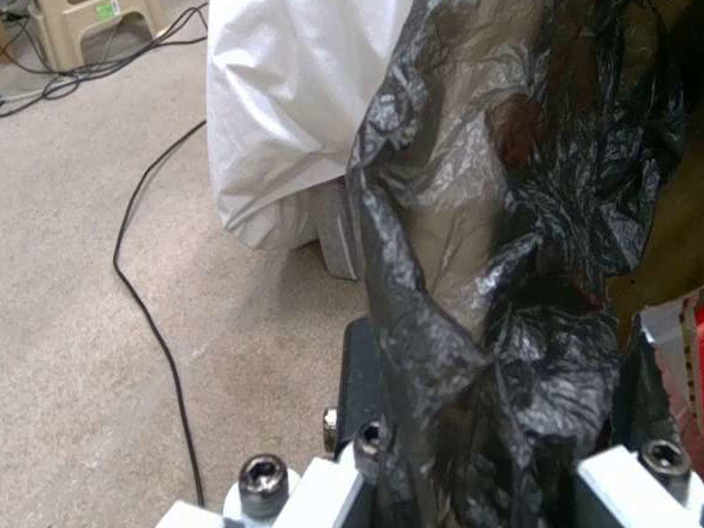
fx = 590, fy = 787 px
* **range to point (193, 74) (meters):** 1.5
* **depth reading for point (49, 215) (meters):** 1.2
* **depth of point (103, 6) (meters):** 1.7
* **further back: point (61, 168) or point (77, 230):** point (61, 168)
